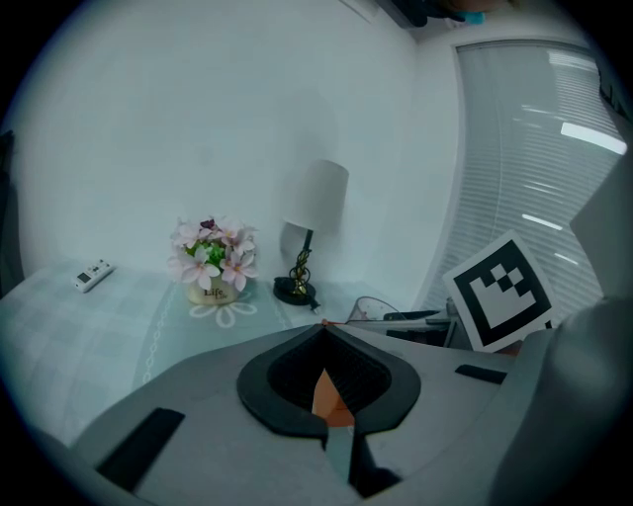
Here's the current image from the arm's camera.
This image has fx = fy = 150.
1. Between the point at column 219, row 251 and the point at column 252, row 250, what's the distance?
A. 98 mm
B. 139 mm
C. 69 mm
D. 49 mm
C
2. Between the point at column 270, row 344 and the point at column 262, row 281, what's the distance?
A. 409 mm
B. 607 mm
A
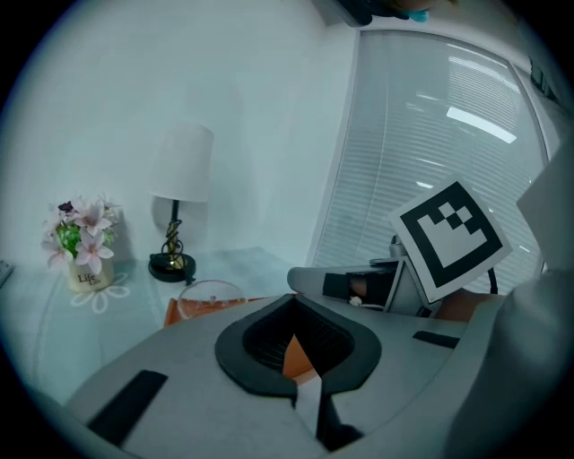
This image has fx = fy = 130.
3. Between the point at column 383, row 321 and the point at column 247, row 297, what's the distance?
A. 132 mm
B. 208 mm
C. 327 mm
D. 84 mm
C
4. Between the point at column 206, row 307 and the point at column 352, row 293, what's the distance?
A. 185 mm
B. 108 mm
C. 538 mm
D. 315 mm
A
